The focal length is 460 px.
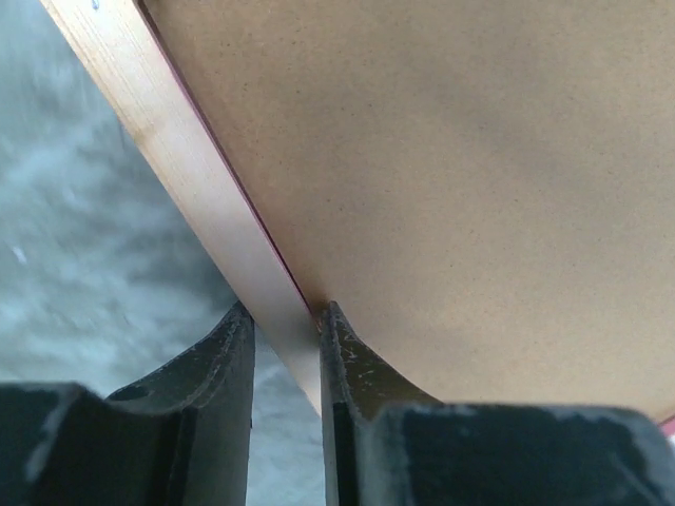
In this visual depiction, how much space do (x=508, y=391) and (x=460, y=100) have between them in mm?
141

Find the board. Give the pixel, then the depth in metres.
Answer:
[497,190], 0.155 metres

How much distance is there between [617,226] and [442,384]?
3.67 inches

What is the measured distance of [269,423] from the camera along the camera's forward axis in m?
0.183

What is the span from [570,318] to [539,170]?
0.260 ft

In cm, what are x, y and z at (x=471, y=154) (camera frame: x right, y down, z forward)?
(4.2, -3.1, 14.5)

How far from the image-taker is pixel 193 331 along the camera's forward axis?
14.9cm

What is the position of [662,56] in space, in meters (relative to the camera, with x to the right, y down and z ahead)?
(0.102, -0.062, 0.148)

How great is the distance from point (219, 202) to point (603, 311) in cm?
17.5

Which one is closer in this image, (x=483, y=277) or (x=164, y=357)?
(x=164, y=357)

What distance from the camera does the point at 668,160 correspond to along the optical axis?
172 millimetres

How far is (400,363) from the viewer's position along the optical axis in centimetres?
18.3

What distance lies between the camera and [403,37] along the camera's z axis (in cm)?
12.1

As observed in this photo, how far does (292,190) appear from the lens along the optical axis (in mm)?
133

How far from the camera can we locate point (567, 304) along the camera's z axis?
0.196 meters

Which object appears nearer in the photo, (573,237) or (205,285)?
(205,285)

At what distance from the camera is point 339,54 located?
118 mm
